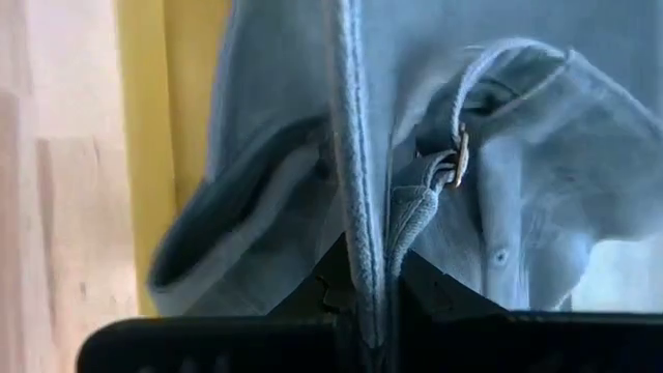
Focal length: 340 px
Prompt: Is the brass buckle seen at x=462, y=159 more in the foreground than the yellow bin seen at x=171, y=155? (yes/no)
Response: yes

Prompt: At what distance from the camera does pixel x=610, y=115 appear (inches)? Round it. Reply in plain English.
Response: In camera coordinates, pixel x=610, y=115 has a depth of 6 in.

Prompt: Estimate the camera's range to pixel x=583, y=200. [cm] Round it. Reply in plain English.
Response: Along the camera's viewing axis, pixel x=583, y=200 is 17 cm out.

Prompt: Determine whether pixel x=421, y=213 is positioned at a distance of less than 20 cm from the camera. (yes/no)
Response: yes

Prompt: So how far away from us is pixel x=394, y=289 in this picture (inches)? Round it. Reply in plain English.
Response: In camera coordinates, pixel x=394, y=289 has a depth of 3 in.

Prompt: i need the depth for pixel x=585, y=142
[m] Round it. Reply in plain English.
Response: From the viewpoint of this photo, pixel x=585, y=142 is 0.16 m away.

